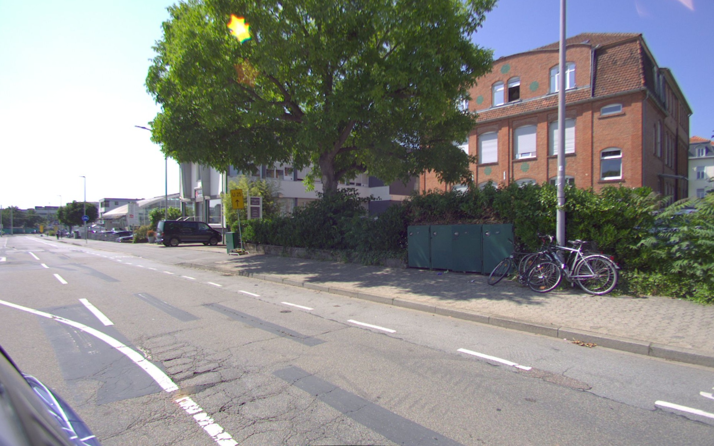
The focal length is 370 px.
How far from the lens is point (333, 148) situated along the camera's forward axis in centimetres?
1540

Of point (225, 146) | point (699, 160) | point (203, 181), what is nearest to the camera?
point (225, 146)

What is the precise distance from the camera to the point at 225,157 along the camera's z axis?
54.5 ft

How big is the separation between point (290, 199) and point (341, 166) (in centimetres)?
2028

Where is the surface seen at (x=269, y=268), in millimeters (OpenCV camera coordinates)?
(-2907, 1624, 13230)

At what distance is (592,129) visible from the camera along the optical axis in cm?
2494

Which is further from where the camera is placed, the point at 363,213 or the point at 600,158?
the point at 600,158

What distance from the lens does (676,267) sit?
6.55 m

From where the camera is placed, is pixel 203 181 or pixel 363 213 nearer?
pixel 363 213

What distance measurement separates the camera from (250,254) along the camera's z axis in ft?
57.9

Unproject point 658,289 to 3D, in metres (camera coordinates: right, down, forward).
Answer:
(5.49, 1.18, 6.64)

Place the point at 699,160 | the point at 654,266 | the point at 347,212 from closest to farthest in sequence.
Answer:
the point at 654,266 → the point at 347,212 → the point at 699,160

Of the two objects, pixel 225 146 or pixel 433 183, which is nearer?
pixel 225 146

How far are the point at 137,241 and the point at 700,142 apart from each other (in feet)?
277

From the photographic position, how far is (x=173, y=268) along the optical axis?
1565 cm

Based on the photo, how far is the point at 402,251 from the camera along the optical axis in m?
11.2

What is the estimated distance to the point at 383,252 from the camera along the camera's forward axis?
11569mm

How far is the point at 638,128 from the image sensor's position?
2306 centimetres

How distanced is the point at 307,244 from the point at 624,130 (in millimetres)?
22309

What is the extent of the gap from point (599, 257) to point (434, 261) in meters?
4.18

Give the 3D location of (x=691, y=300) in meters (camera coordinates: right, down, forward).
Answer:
(5.72, 1.30, 6.25)

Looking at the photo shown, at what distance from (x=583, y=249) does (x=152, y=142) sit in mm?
14816

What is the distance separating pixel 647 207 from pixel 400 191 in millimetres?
35498
